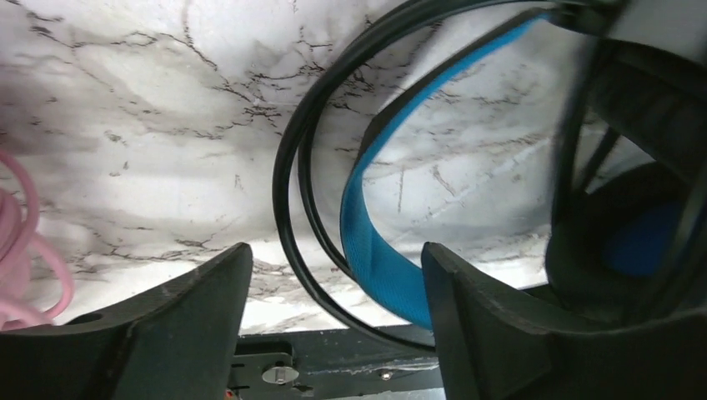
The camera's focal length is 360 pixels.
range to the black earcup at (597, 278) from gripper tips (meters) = 0.116
